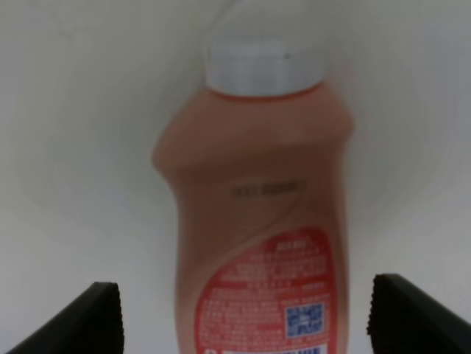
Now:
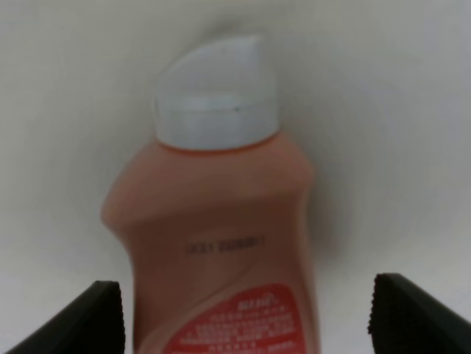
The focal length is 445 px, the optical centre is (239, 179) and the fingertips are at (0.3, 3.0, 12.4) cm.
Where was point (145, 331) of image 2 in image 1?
[189, 269]
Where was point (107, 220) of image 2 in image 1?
[157, 162]
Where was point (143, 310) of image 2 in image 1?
[187, 250]
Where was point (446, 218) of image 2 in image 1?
out of view
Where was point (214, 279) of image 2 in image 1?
[256, 222]
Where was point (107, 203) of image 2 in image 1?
[158, 146]
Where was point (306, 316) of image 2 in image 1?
[338, 260]
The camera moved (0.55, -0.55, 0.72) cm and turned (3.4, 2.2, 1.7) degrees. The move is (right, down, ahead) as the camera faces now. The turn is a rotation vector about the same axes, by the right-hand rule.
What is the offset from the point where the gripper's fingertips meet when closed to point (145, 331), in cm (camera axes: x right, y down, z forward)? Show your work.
Same point in image 1: (189, 269)
Lens distortion: small
Corrected for the turn = (189, 269) rotated by (-3.4, -2.2, -1.7) degrees = (174, 299)
Disparity in y = 299 - 331 = -32 px
Pixels from centre = 299 - 179 = 120 px
Depth = (focal length · move down - pixels from centre · move ahead) / disparity = (445 · (-0.55) - 120 · 0.72) / (-32) = (-244.75 - 86.4) / (-32) = -331.15 / (-32) = 10.3 cm
Right of the camera = (x - centre x) · depth / focal length = (145 - 239) · 10.3 / 445 = -2.2 cm
Down from the camera = (y - centre y) · depth / focal length = (331 - 179) · 10.3 / 445 = 3.5 cm
From the fingertips = (right, down, depth) - fingertips = (-2.2, 3.5, 10.3) - (0.3, 3.0, 12.4) = (-2.5, 0.5, -2.1) cm
Would closing now pinch that exact spot? maybe
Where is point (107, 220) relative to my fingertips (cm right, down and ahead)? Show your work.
Same point in image 1: (157, 162)
Lens distortion: small
Corrected for the turn = (157, 162) rotated by (-3.4, -2.2, -1.7) degrees = (139, 191)
Disparity in x = 139 - 107 = 32 px
Pixels from centre = 139 - 239 = -100 px
Depth = (focal length · move right - pixels from centre · move ahead) / disparity = (445 · 0.55 - (-100) · 0.72) / 32 = (244.75 - (-72)) / 32 = 316.75 / 32 = 9.9 cm
Right of the camera = (x - centre x) · depth / focal length = (107 - 239) · 9.9 / 445 = -2.9 cm
Down from the camera = (y - centre y) · depth / focal length = (220 - 179) · 9.9 / 445 = 0.9 cm
From the fingertips = (right, down, depth) - fingertips = (-2.9, 0.9, 9.9) - (0.3, 3.0, 12.4) = (-3.2, -2.1, -2.5) cm
Would closing now pinch that exact spot? no
